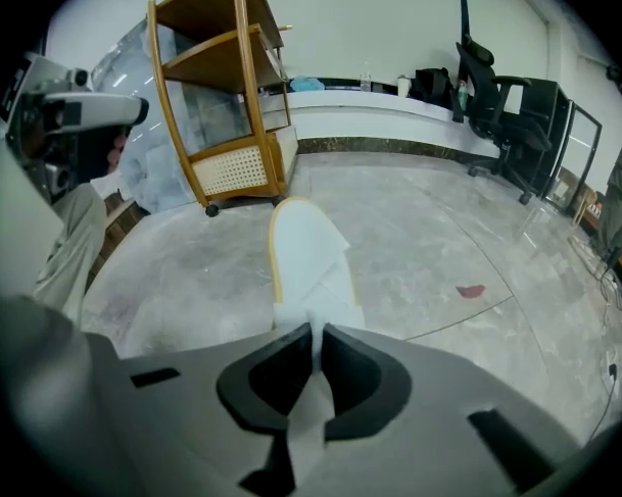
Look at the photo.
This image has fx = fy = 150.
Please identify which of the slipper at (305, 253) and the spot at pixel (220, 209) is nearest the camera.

slipper at (305, 253)

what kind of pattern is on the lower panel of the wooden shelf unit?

a woven cane-like mesh

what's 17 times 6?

102

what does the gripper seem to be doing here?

picking up or moving a white slipper

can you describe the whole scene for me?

a gripper is at a white slipper with a tan edge, above a shiny grey tiled floor. behind it there's a wooden shelf unit on wheels, a long white ledge with odds and ends on it, and a black office chair off to the right. part of a person and another device can be seen on the left.

